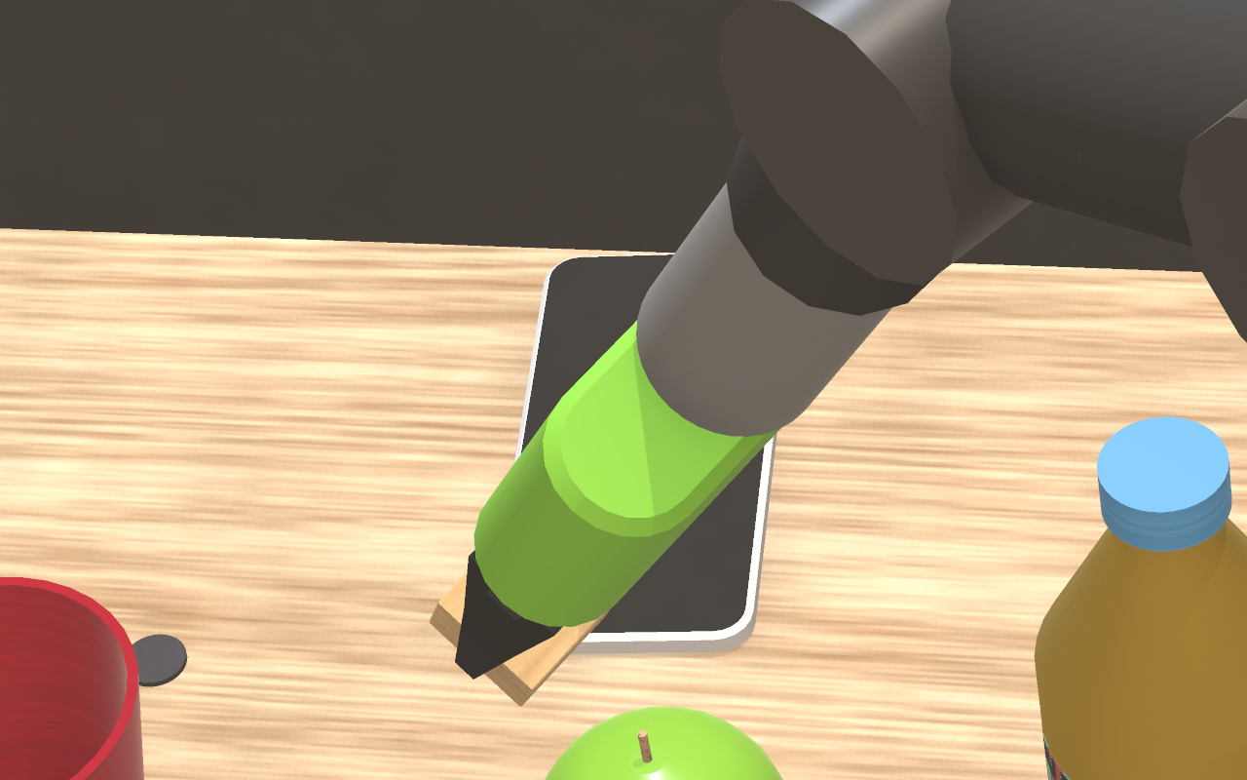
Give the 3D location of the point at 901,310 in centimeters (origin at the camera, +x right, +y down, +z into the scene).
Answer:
(8.3, -2.4, 146.2)

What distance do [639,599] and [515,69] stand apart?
1.438 ft

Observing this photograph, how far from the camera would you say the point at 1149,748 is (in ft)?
3.72

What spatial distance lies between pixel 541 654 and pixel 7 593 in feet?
0.82

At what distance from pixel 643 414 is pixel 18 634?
0.39m

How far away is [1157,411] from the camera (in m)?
1.42

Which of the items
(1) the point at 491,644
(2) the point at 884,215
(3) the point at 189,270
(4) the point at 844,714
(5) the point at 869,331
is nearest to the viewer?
(2) the point at 884,215

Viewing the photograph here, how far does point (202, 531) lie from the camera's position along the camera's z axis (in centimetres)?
143.7

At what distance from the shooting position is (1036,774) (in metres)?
1.33

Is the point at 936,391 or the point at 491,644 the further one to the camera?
the point at 936,391

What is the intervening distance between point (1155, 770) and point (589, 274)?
0.39 meters

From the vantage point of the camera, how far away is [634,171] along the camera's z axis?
180.7cm

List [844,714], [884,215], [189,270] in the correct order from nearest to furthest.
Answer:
[884,215] → [844,714] → [189,270]

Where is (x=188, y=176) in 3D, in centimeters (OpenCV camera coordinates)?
(-16.5, -8.1, 185.5)

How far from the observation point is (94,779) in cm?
127.4

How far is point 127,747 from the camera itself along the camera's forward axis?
1.29 meters

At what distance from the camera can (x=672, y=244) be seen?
1.83 m

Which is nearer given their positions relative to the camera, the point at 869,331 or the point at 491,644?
the point at 869,331

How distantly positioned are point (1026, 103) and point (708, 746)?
482mm

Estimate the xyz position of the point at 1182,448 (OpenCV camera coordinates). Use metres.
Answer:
(0.127, 0.013, 1.116)

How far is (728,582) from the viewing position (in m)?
1.38

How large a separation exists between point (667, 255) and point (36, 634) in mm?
253
